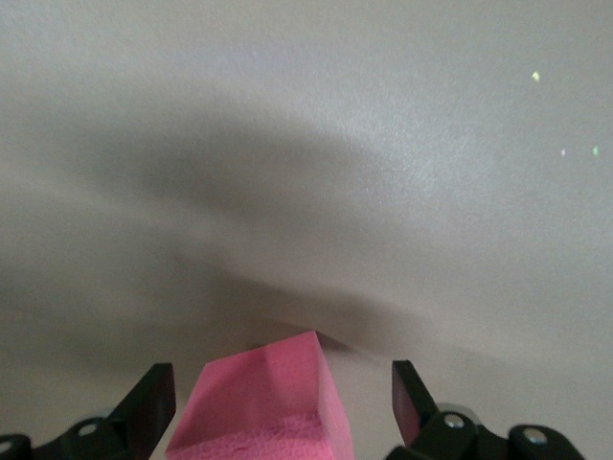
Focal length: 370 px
Measured sideways from the fingers, the position of the pinkish-red block at column 268, row 406 is 0.4 cm left.
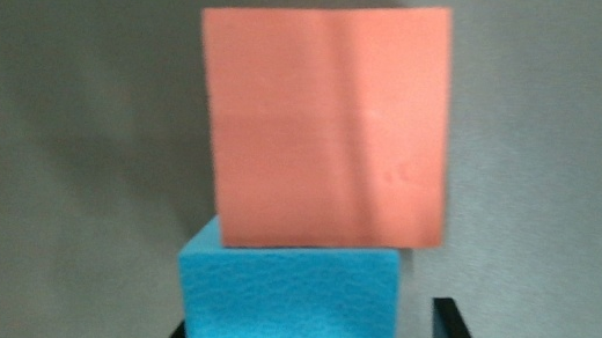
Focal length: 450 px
Measured sideways from the fingers, the position of the orange-red block at column 328, row 127 is 0.3 cm right.
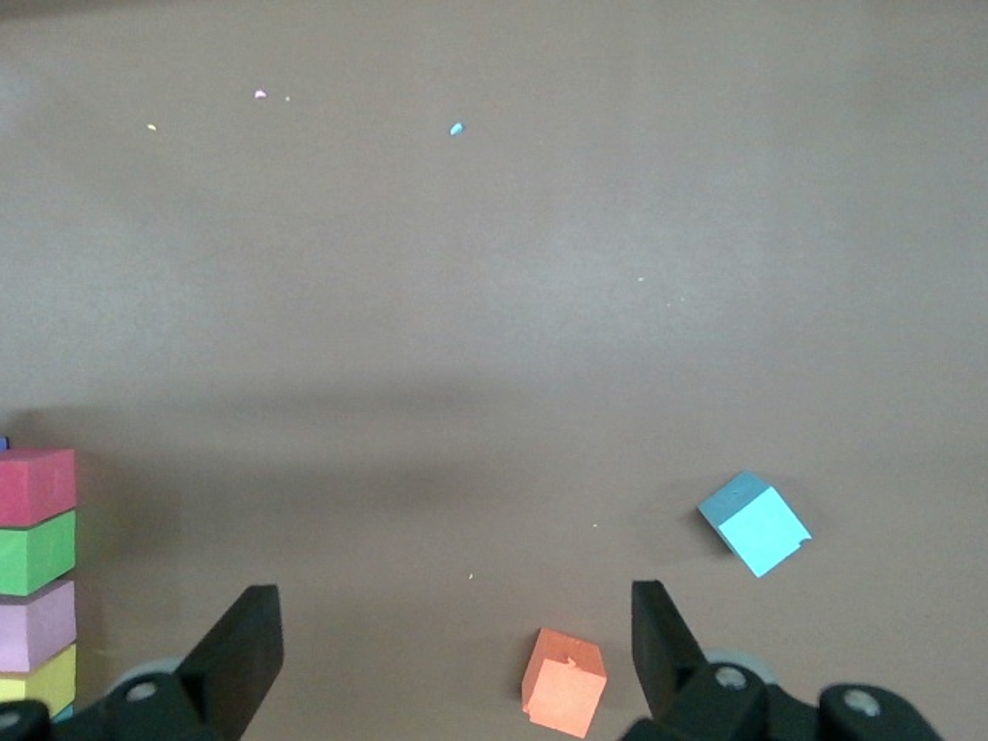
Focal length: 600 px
Measured sideways from the fingers, the position of the loose orange block at column 565, row 683 is 7.5 cm right.
